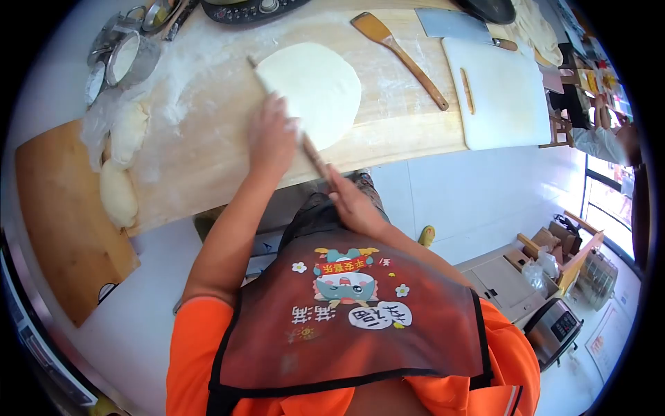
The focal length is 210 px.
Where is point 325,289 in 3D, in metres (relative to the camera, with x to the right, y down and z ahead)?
(0.002, 0.083, 0.235)

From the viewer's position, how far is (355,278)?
0.829ft

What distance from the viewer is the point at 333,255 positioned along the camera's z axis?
280mm

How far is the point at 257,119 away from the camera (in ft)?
1.158

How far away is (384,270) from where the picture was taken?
254 millimetres

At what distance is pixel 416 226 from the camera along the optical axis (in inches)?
53.04

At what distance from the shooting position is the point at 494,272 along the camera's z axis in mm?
1140

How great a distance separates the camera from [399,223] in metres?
1.383

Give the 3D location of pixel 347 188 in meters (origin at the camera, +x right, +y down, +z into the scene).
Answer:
(0.046, -0.057, 0.406)

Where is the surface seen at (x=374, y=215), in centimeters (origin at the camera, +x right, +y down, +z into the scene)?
(9.2, -0.4, 37.9)

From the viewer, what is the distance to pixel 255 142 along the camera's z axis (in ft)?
1.147

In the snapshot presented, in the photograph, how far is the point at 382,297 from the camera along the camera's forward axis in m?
0.228
